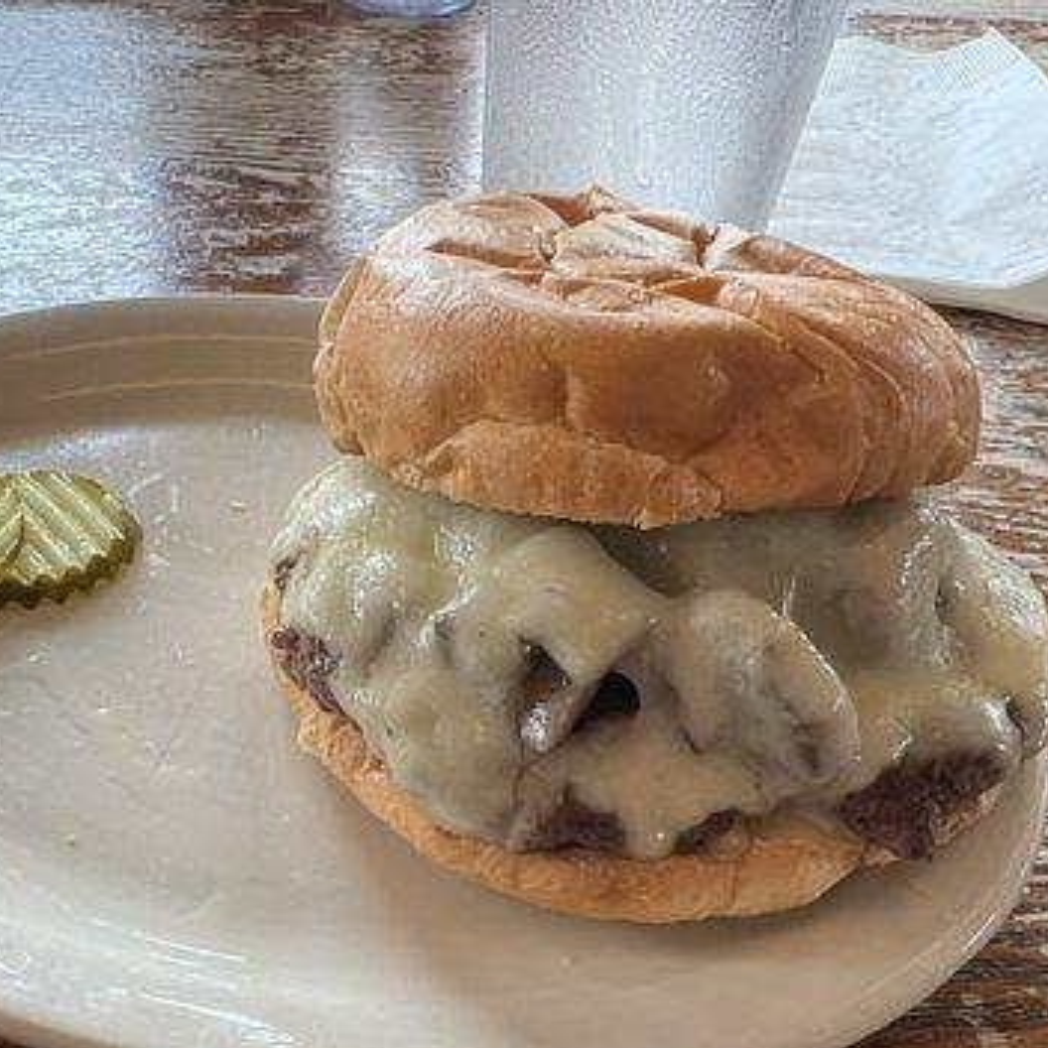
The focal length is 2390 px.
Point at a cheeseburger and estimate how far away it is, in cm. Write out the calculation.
Position in the image: (647, 567)
Edge pixels: (326, 340), (992, 799)
Size in the image = √((992 - 326)² + (799 - 340)²) = 809 px
Physical size ≈ 12.8 cm
Depth = focal length × physical size / size in the image = 2390 × 12.8 / 809 = 37.8 cm
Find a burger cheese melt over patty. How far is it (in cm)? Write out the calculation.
Position in the image: (665, 665)
Edge pixels: (278, 635), (1046, 695)
Size in the image = √((1046 - 278)² + (695 - 635)²) = 770 px
Physical size ≈ 12.2 cm
Depth = focal length × physical size / size in the image = 2390 × 12.2 / 770 = 37.9 cm
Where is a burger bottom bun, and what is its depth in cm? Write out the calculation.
Position in the image: (599, 876)
Edge pixels: (302, 745), (963, 829)
Size in the image = √((963 - 302)² + (829 - 745)²) = 666 px
Physical size ≈ 10.4 cm
Depth = focal length × physical size / size in the image = 2390 × 10.4 / 666 = 37.3 cm
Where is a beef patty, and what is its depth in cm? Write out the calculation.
Position in the image: (867, 808)
Edge pixels: (290, 677), (963, 808)
Size in the image = √((963 - 290)² + (808 - 677)²) = 686 px
Physical size ≈ 10.8 cm
Depth = focal length × physical size / size in the image = 2390 × 10.8 / 686 = 37.6 cm
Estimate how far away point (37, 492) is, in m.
0.466
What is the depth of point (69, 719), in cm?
42.1
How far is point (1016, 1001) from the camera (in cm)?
38.3
